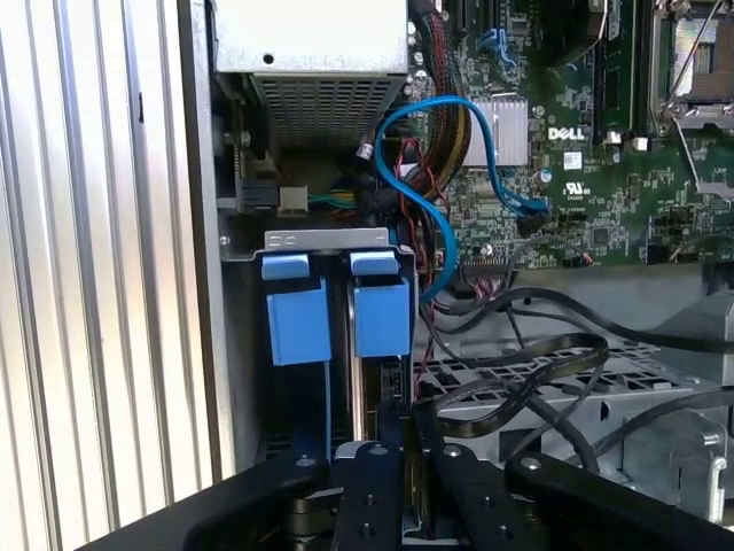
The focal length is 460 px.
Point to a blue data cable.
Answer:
(449, 239)

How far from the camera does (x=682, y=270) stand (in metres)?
0.342

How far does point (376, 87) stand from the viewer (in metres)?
0.162

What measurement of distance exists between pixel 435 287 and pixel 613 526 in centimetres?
13.4

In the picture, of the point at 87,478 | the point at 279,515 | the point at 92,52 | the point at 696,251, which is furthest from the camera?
the point at 696,251

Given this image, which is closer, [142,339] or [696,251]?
[142,339]

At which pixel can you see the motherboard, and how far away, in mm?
(596,150), 311 mm

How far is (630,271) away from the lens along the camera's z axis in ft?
1.110

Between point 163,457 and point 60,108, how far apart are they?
0.771 ft

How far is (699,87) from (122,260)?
1.339 ft

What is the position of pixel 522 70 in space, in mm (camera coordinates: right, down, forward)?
(103, -139, 297)

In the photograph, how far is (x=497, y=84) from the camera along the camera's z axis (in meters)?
0.295

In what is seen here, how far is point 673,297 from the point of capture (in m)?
0.344

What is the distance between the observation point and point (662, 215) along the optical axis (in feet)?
1.065

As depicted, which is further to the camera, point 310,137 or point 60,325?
point 60,325

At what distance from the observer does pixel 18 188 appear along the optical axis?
0.278m

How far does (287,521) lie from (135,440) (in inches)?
10.07

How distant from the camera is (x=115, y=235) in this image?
0.953 ft

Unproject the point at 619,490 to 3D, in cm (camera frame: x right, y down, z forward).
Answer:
(5.1, 4.2, 9.0)
